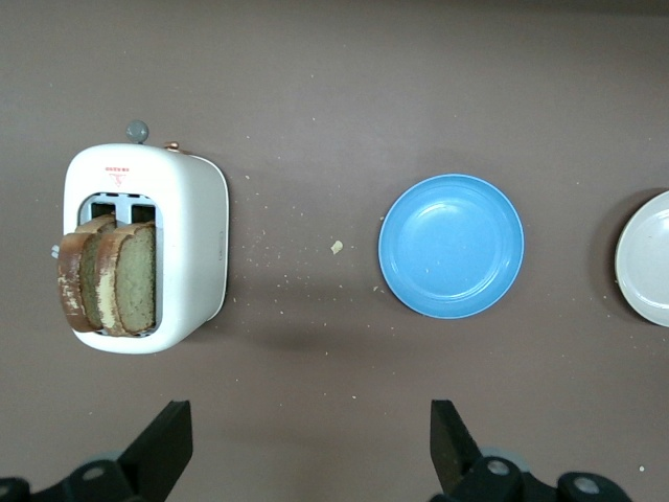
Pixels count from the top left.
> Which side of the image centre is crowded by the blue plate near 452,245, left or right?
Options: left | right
right
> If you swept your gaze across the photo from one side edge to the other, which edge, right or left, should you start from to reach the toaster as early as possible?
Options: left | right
left
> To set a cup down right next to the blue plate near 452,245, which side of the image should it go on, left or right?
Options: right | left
right
